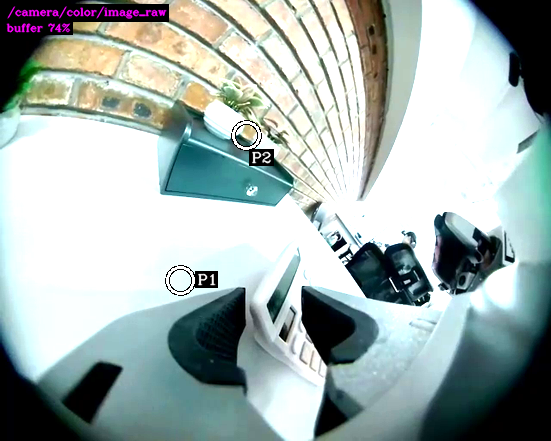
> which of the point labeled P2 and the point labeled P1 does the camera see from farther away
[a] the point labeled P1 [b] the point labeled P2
b
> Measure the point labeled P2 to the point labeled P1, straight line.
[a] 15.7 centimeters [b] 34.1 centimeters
b
